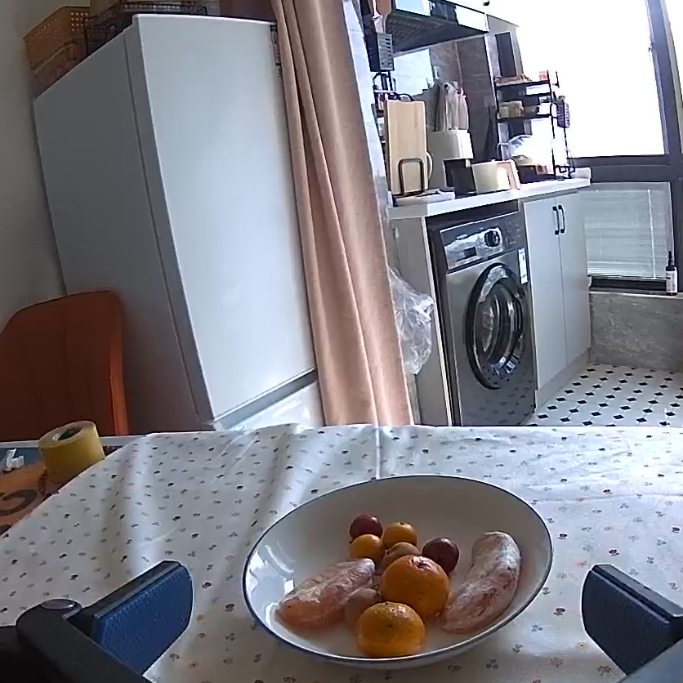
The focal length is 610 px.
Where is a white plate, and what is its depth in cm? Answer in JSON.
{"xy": [309, 539], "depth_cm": 46.1}
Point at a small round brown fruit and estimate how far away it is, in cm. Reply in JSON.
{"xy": [440, 551], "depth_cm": 41.7}
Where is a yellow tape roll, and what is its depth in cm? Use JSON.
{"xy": [73, 447], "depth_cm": 67.7}
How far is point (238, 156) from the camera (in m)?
1.200
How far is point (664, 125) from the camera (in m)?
2.350
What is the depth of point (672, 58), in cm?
217.7
